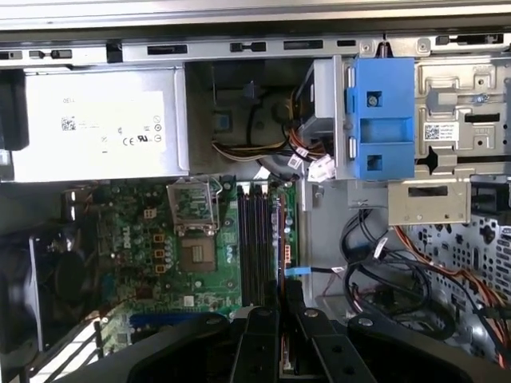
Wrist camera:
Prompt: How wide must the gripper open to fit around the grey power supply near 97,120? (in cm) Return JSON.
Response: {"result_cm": 8}

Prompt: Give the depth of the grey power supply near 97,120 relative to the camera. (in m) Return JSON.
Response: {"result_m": 0.23}

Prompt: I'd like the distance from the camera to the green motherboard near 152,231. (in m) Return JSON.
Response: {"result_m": 0.38}

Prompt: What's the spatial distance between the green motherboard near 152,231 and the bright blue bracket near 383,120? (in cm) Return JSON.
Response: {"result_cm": 28}

